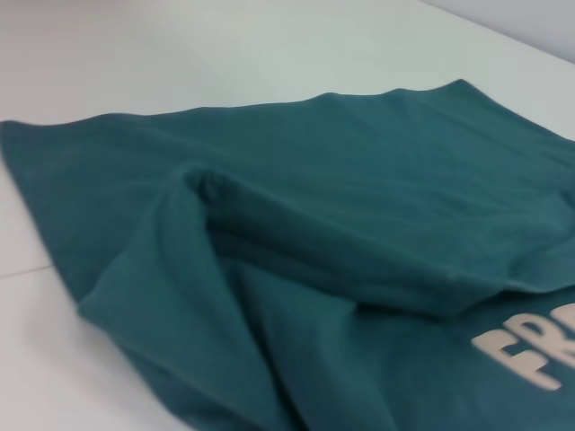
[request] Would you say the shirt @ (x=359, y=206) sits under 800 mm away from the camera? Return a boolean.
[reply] True
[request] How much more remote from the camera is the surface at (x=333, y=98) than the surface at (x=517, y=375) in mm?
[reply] 273 mm.
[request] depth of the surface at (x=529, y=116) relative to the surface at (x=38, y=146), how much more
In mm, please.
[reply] 228 mm.
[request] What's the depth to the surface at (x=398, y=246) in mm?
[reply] 377 mm.
